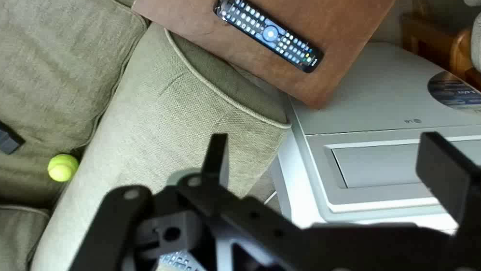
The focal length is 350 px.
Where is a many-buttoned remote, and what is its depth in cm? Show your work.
Pixel: (235, 10)
Edges: (261, 43), (276, 21)
Size in pixels = sqrt((276 - 261)^2 + (43 - 21)^2) = 27 px
True size ≈ 4.6 cm
Depth = focal length * true size / size in pixels = 350 * 4.6 / 27 = 59.6 cm
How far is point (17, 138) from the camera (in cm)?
78.1
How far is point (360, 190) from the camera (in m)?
0.534
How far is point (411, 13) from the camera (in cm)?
120.0
